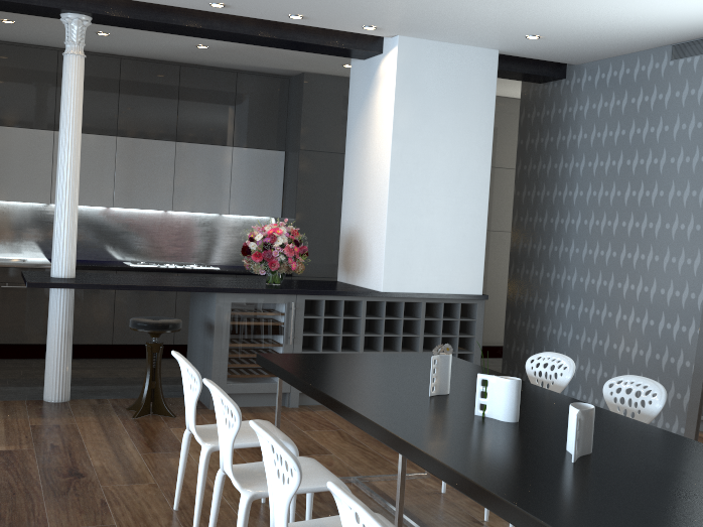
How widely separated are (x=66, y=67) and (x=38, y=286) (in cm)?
166

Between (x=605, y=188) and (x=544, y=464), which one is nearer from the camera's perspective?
(x=544, y=464)

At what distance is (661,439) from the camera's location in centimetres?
353

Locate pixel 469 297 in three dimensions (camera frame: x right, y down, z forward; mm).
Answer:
(995, 287, 7527)

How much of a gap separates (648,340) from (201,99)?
16.5 ft

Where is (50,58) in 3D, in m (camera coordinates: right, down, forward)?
(-2.93, -1.99, 8.65)

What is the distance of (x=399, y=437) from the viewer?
329 centimetres

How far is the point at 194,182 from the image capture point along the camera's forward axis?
9.27 m

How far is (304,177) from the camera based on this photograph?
9.28m

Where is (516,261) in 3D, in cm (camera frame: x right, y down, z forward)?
(160, -2, 872)

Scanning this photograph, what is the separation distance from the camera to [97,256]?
9308 millimetres

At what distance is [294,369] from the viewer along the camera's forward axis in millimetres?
4580

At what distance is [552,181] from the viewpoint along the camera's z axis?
8215 mm

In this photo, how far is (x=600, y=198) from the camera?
7.56 metres

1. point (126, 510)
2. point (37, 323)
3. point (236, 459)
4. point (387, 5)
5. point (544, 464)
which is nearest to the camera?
point (544, 464)

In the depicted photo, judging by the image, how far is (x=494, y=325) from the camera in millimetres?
10276

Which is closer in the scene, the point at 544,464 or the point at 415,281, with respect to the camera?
the point at 544,464

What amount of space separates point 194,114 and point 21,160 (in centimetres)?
177

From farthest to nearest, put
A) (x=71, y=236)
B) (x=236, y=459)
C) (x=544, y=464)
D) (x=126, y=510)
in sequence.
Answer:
1. (x=71, y=236)
2. (x=236, y=459)
3. (x=126, y=510)
4. (x=544, y=464)

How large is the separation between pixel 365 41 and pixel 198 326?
8.85 feet

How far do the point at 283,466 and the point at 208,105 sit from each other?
6856mm

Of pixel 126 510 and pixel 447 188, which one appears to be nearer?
pixel 126 510

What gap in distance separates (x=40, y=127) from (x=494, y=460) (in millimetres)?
6909
